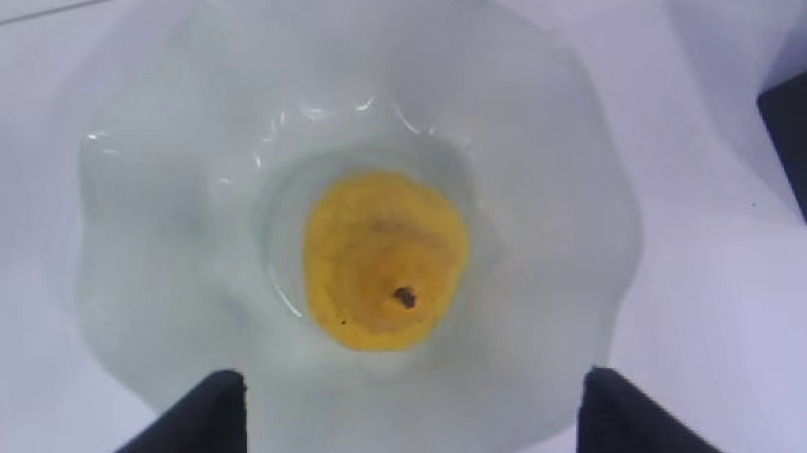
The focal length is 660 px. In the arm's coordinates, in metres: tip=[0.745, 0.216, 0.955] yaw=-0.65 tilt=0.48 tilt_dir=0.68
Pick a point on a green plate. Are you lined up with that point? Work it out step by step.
Green plate: at (158, 209)
Spot straight below the gripper: (359, 349)
Error right in the image: about -0.086 m
Error up in the image: about 0.060 m
Image right, in the arm's axes = (cos(yaw), sin(yaw)) = (cos(-0.65), sin(-0.65)) = (0.796, -0.605)
Image up, in the arm's axes = (-sin(yaw), cos(yaw)) = (0.605, 0.796)
Move = error right * image right + error up * image up = -0.086 * (0.796, -0.605) + 0.060 * (0.605, 0.796) = (-0.032, 0.100) m
New position = tip + move = (0.745, 0.216) + (-0.032, 0.100) = (0.713, 0.316) m
Length of the move = sqrt((-0.032)^2 + 0.100^2) = 0.105 m
Lined up (within 0.02 m)? 0.105 >= 0.02, so no
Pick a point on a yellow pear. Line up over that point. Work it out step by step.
Yellow pear: at (386, 278)
Spot straight below the gripper: (359, 349)
Error right in the image: about 0.011 m
Error up in the image: about 0.031 m
Image right, in the arm's axes = (cos(yaw), sin(yaw)) = (cos(-0.65), sin(-0.65)) = (0.796, -0.605)
Image up, in the arm's axes = (-sin(yaw), cos(yaw)) = (0.605, 0.796)
Move = error right * image right + error up * image up = 0.011 * (0.796, -0.605) + 0.031 * (0.605, 0.796) = (0.028, 0.018) m
New position = tip + move = (0.745, 0.216) + (0.028, 0.018) = (0.773, 0.234) m
Length of the move = sqrt(0.028^2 + 0.018^2) = 0.033 m
Lined up before the move (within 0.02 m)? 0.033 >= 0.02, so no
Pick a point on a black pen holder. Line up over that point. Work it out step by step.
Black pen holder: at (804, 144)
Spot straight below the gripper: (359, 349)
Error right in the image: about 0.200 m
Error up in the image: about 0.093 m
Image right, in the arm's axes = (cos(yaw), sin(yaw)) = (cos(-0.65), sin(-0.65)) = (0.796, -0.605)
Image up, in the arm's axes = (-sin(yaw), cos(yaw)) = (0.605, 0.796)
Move = error right * image right + error up * image up = 0.200 * (0.796, -0.605) + 0.093 * (0.605, 0.796) = (0.215, -0.047) m
New position = tip + move = (0.745, 0.216) + (0.215, -0.047) = (0.960, 0.169) m
Length of the move = sqrt(0.215^2 + (-0.047)^2) = 0.220 m
Lined up before the move (within 0.02 m)? 0.220 >= 0.02, so no
